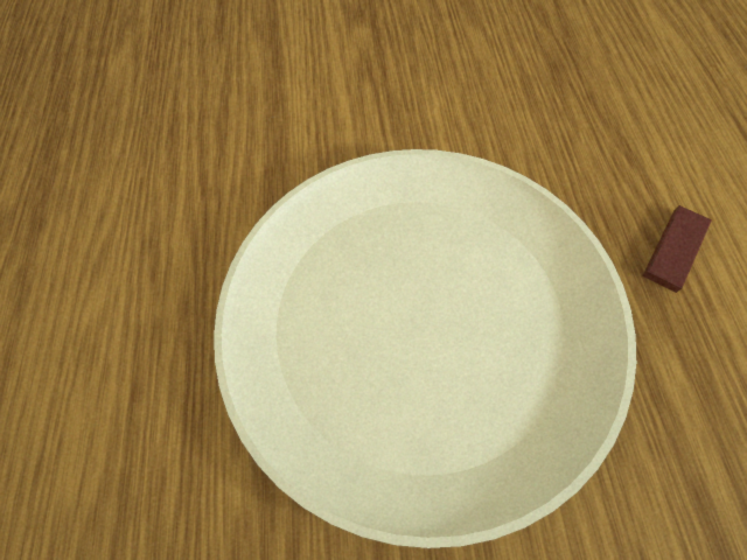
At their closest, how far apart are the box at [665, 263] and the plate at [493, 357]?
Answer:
2.8 cm
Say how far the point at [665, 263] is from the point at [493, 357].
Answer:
12.1 cm
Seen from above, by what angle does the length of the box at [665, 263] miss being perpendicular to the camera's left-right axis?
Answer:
38 degrees
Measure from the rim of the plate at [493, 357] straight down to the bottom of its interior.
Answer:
1.6 cm
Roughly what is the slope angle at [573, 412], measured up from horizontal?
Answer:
25 degrees
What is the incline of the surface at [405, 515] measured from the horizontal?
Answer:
31 degrees
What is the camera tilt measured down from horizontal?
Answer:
64 degrees
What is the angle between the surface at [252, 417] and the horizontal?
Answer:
37 degrees
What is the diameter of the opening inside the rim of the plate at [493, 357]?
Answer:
22.0 cm
